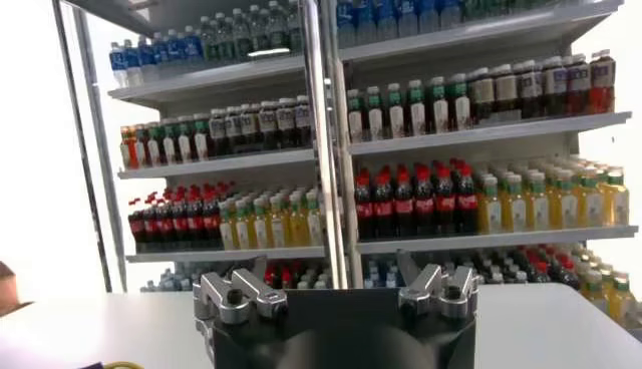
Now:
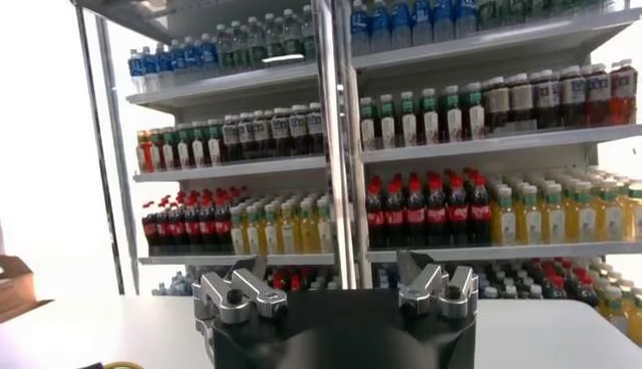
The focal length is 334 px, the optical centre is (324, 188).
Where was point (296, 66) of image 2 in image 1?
[282, 59]
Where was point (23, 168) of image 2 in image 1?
[1, 168]
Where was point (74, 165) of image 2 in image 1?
[56, 164]
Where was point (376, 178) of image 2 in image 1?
[365, 170]
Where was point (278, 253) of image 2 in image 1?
[268, 247]
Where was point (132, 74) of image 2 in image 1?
[114, 68]
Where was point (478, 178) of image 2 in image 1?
[465, 169]
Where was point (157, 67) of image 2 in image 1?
[140, 61]
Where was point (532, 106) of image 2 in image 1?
[516, 97]
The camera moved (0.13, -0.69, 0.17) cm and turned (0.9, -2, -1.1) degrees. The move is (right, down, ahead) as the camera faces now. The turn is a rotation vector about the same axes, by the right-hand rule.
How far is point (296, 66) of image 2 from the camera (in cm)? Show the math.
Match in image 1: (282, 59)
Lens distortion: small
Without the rotation = (282, 59) rotated by (-0.9, 2, 1.1) degrees = (296, 65)
Disparity in y = 65 - 66 = -1 px, too small to triangulate
Estimated depth ≈ 124.7 cm
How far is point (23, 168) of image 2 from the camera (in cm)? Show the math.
Match in image 1: (1, 168)
Lens distortion: small
Without the rotation = (1, 168) rotated by (-0.9, 2, 1.1) degrees = (23, 168)
Disparity in x = 23 - 23 = 0 px, too small to triangulate
Estimated depth ≈ 238.7 cm
